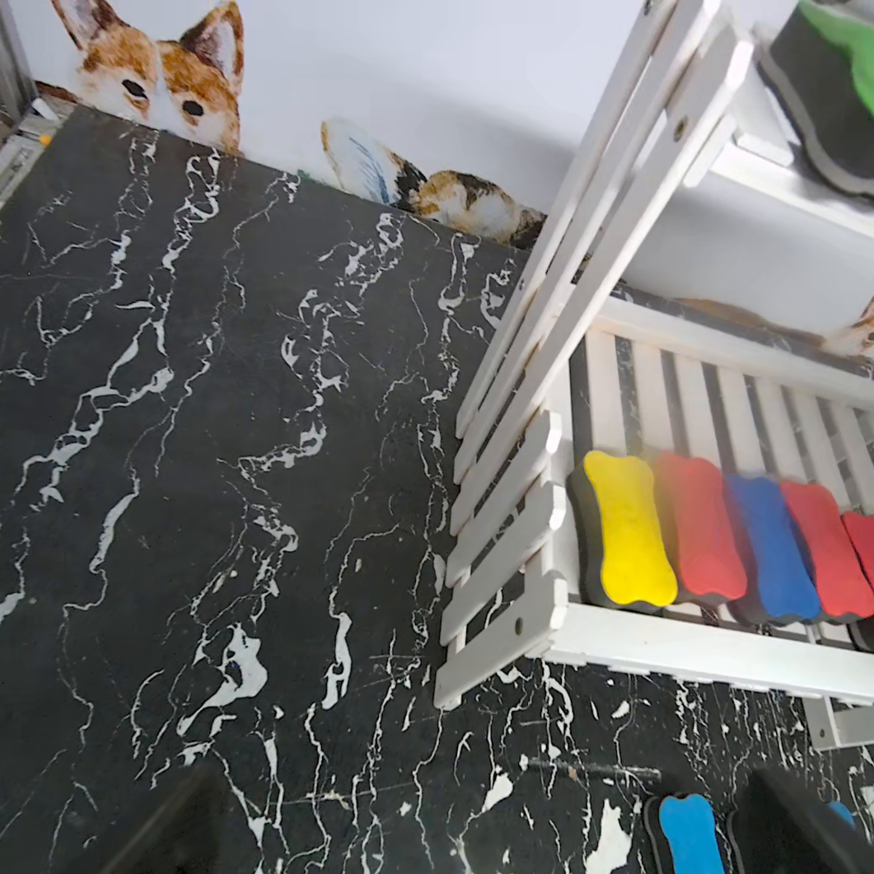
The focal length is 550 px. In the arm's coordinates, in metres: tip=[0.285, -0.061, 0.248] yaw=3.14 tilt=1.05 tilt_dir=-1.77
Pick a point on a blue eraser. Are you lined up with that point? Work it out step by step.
Blue eraser: at (778, 602)
Going straight down, the gripper lands at: (333, 827)
Offset right in the image: about 0.173 m
Offset up in the image: about 0.081 m
Image right, in the arm's axes = (cos(yaw), sin(yaw)) = (cos(3.14), sin(3.14)) = (-1.000, 0.002)
Image up, in the arm's axes = (-sin(yaw), cos(yaw)) = (-0.002, -1.000)
Move = offset right * image right + offset up * image up = 0.173 * (-1.000, 0.002) + 0.081 * (-0.002, -1.000) = (-0.173, -0.081) m
Goal = tip + move = (0.285, -0.061) + (-0.173, -0.081) = (0.112, -0.142) m
Distance to move = sqrt((-0.173)^2 + (-0.081)^2) = 0.191 m
Lined up (within 0.02 m)? 0.191 >= 0.02, so no
